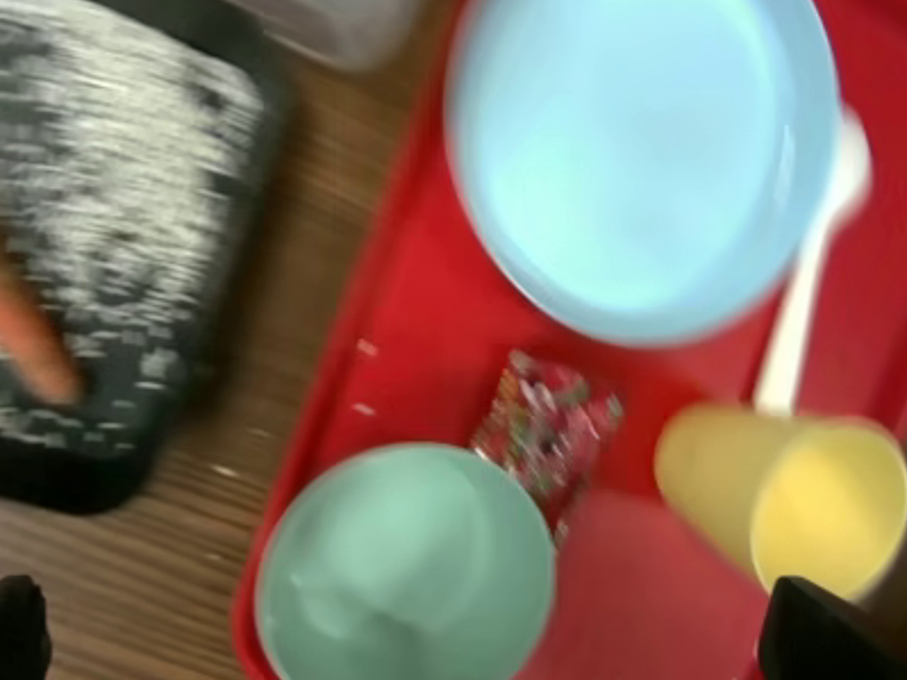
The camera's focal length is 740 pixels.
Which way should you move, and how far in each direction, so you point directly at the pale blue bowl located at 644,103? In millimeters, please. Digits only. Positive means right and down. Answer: 105, -28
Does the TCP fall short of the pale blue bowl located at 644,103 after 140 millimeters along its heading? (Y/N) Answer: Y.
